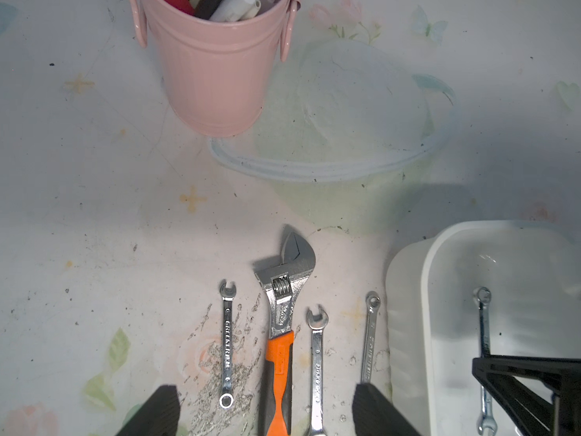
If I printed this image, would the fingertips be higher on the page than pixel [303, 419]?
yes
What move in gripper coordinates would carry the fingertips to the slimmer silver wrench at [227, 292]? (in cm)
left by 3.3 cm / down by 6.0 cm / forward by 12.9 cm
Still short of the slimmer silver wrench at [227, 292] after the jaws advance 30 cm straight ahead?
no
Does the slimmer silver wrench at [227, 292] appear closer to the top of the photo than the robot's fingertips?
yes
